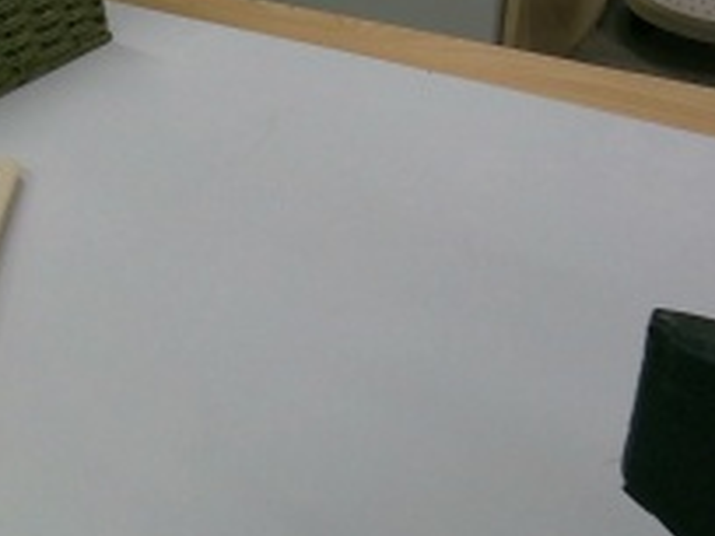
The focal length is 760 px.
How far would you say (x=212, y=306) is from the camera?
0.32m

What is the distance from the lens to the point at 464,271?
334 mm

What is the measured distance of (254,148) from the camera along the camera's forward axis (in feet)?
1.36

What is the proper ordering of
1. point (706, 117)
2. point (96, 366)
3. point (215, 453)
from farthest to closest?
1. point (706, 117)
2. point (96, 366)
3. point (215, 453)

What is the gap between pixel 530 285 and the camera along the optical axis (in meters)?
0.33

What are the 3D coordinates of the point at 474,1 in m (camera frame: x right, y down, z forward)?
(0.215, -0.510, 1.536)

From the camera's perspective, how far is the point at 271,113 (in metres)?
0.45

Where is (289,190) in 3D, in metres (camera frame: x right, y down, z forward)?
(-0.035, -0.038, 0.382)

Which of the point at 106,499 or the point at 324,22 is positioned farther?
the point at 324,22

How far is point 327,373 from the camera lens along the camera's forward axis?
0.942 feet

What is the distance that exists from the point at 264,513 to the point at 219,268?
12.8cm

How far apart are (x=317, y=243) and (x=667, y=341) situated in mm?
259

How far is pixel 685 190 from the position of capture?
37.7 centimetres

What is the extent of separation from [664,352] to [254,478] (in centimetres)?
17.8

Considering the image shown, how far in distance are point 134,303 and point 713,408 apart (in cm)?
26.3

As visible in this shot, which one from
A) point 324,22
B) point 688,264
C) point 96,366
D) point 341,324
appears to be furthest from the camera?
point 324,22

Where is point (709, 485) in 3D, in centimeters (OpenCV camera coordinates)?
(3.8, 2.4, 9.1)

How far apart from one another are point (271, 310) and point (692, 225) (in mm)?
185

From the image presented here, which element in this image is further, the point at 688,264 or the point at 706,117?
the point at 706,117

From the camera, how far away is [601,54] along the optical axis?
1.86 m

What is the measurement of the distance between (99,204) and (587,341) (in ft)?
0.77

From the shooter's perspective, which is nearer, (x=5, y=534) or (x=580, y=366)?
(x=5, y=534)

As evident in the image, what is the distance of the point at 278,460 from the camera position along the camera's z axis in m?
0.26
